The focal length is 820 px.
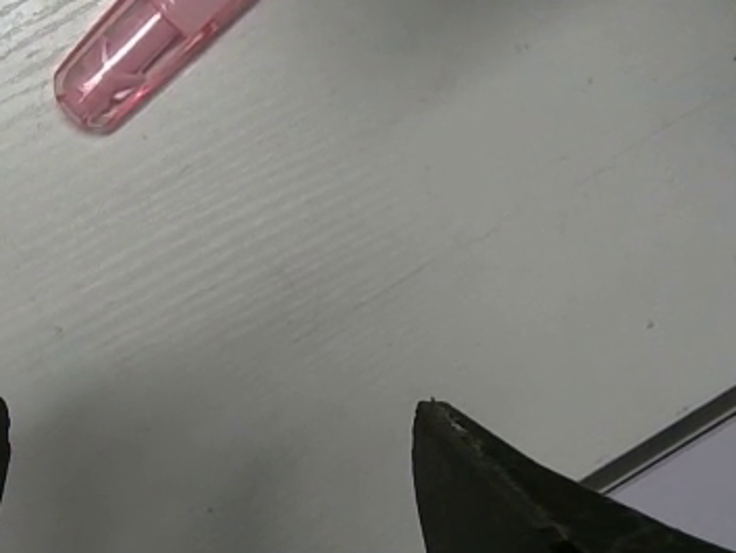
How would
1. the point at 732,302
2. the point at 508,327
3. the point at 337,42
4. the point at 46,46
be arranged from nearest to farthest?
the point at 46,46, the point at 337,42, the point at 508,327, the point at 732,302

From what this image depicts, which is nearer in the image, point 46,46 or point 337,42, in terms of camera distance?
point 46,46

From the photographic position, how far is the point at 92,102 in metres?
0.216

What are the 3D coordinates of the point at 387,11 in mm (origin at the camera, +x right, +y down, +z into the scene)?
(5, -77, 247)

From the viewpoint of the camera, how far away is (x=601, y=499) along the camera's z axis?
10.0cm

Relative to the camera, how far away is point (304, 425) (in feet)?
0.833

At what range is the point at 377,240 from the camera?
0.834 ft

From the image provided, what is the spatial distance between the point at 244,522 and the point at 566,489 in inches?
6.66

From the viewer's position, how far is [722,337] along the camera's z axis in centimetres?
29.8

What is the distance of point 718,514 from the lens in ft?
0.997

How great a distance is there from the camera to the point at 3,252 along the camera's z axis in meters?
0.219

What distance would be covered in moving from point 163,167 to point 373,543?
13.8 centimetres

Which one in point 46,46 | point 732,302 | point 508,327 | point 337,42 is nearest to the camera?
point 46,46

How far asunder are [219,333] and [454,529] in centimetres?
13.6

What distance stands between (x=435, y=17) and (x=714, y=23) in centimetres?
9.3

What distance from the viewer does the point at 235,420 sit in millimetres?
247

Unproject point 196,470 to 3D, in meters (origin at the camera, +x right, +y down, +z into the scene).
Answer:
(-0.053, 0.060, 0.245)

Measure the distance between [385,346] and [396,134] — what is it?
0.213 ft

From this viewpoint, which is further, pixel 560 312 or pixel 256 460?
pixel 560 312

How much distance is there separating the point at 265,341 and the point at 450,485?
132mm

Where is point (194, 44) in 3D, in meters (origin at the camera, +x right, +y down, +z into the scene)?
(-0.048, -0.064, 0.224)

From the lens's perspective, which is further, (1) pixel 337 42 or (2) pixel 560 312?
(2) pixel 560 312

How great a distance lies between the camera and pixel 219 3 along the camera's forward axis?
0.721ft
